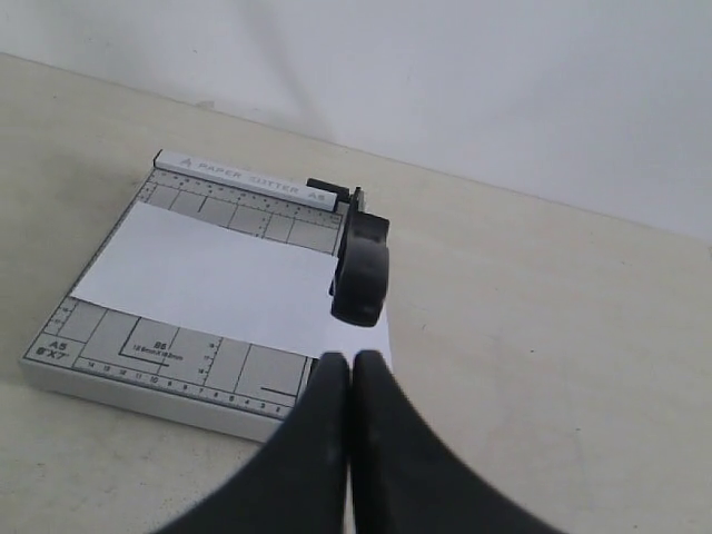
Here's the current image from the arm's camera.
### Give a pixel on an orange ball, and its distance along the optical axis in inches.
I don't see an orange ball.

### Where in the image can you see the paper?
(213, 284)

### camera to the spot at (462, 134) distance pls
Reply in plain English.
That's 23.2 in.

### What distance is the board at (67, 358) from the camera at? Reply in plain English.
It's roughly 13.6 in from the lens.

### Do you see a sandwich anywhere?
No

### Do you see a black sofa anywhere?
No

